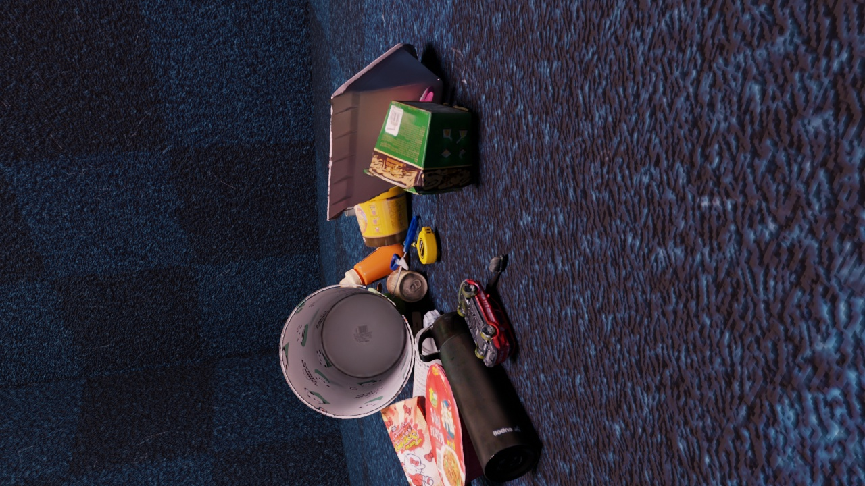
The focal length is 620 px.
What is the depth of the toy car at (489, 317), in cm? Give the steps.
Opposite edges: (465, 279), (501, 363)
Actual span ~ 11.7 cm
Span in the image = sqrt((501 - 465)**2 + (363 - 279)**2) = 91 px
Depth = focal length * actual span / span in the image = 620 * 11.7 / 91 = 79.7 cm
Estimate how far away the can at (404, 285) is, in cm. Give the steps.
Opposite edges: (385, 285), (427, 285)
Actual span ~ 8.1 cm
Span in the image = 427 - 385 = 42 px
Depth = focal length * actual span / span in the image = 620 * 8.1 / 42 = 119.6 cm
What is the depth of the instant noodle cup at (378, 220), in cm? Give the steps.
Opposite edges: (383, 192), (399, 243)
Actual span ~ 10.5 cm
Span in the image = sqrt((399 - 383)**2 + (243 - 192)**2) = 53 px
Depth = focal length * actual span / span in the image = 620 * 10.5 / 53 = 122.8 cm
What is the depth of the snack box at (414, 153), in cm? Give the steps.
Opposite edges: (366, 170), (475, 170)
Actual span ~ 14.7 cm
Span in the image = 475 - 366 = 109 px
Depth = focal length * actual span / span in the image = 620 * 14.7 / 109 = 83.6 cm
